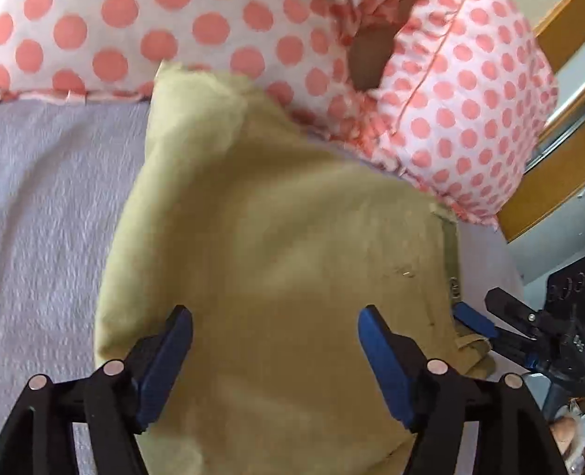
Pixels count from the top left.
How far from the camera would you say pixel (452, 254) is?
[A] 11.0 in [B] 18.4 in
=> A
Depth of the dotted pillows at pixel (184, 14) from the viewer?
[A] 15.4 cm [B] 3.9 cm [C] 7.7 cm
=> A
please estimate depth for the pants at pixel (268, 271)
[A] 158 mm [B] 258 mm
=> A
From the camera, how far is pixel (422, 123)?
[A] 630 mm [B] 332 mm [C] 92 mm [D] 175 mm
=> B
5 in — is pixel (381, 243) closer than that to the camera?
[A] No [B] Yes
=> A
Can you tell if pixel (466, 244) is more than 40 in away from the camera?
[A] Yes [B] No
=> B
